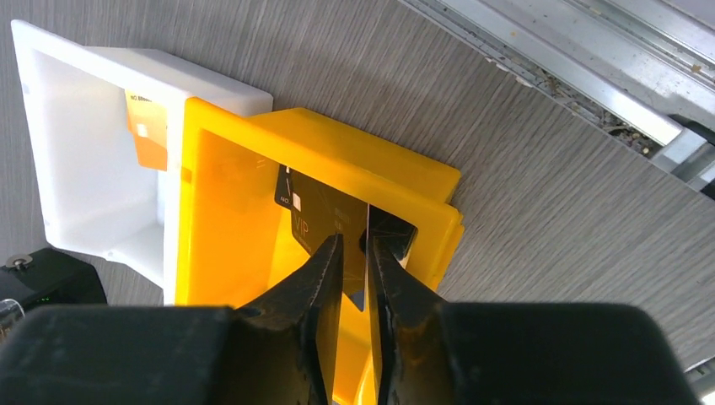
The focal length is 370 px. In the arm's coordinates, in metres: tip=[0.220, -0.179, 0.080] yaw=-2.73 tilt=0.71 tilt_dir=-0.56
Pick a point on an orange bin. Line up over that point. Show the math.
Orange bin: at (228, 212)
Spot straight below the gripper: (368, 231)
Error right in the image ≈ -0.082 m
Error up in the image ≈ -0.003 m
Image right, in the arm's axes = (cos(yaw), sin(yaw)) = (cos(-2.73), sin(-2.73)) = (-0.916, -0.400)
Image up, in the arm's axes = (-sin(yaw), cos(yaw)) = (0.400, -0.916)
Move = error right × image right + error up × image up = -0.082 × (-0.916, -0.400) + (-0.003) × (0.400, -0.916) = (0.074, 0.036) m
Target = tip + move = (0.220, -0.179) + (0.074, 0.036) = (0.294, -0.143) m
Length of the move = √(0.074² + 0.036²) = 0.082 m
Already lined up (within 0.02 m)? 0.082 ≥ 0.02, so no
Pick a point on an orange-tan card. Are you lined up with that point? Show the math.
Orange-tan card: at (145, 130)
Spot straight below the gripper: (368, 231)
Error right in the image ≈ -0.171 m
Error up in the image ≈ 0.034 m
Image right, in the arm's axes = (cos(yaw), sin(yaw)) = (cos(-2.73), sin(-2.73)) = (-0.916, -0.400)
Image up, in the arm's axes = (-sin(yaw), cos(yaw)) = (0.400, -0.916)
Move = error right × image right + error up × image up = -0.171 × (-0.916, -0.400) + 0.034 × (0.400, -0.916) = (0.170, 0.037) m
Target = tip + move = (0.220, -0.179) + (0.170, 0.037) = (0.390, -0.142) m
Length of the move = √(0.170² + 0.037²) = 0.174 m
Lined up (within 0.02 m)? 0.174 ≥ 0.02, so no
